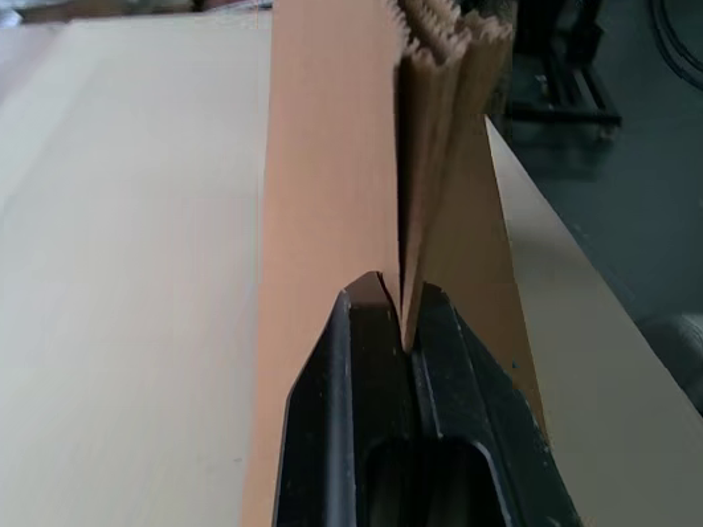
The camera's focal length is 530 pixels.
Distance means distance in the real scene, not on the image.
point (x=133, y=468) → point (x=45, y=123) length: 280 millimeters
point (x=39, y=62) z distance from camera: 431 millimeters
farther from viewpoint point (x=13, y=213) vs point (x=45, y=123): point (x=45, y=123)
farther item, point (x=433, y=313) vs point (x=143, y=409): point (x=143, y=409)
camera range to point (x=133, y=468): 175 millimeters
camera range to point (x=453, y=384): 65 millimeters
